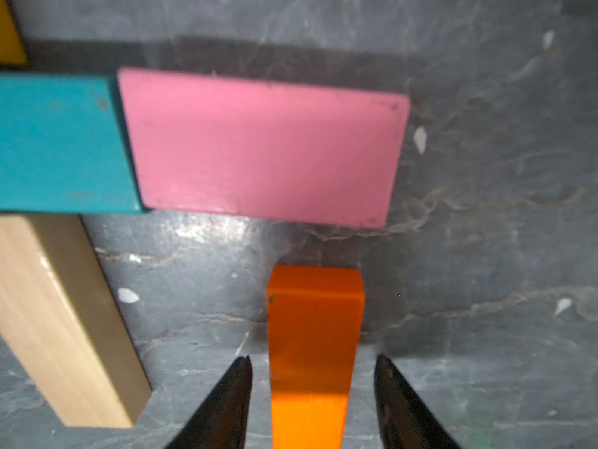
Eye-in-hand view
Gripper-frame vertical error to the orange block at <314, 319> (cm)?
up by 3 cm
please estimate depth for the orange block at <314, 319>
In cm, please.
8 cm
